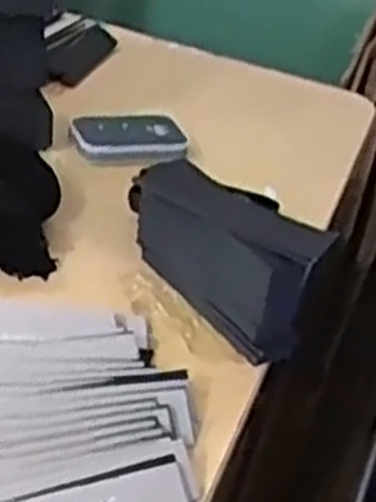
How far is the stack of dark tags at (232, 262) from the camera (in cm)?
60.7
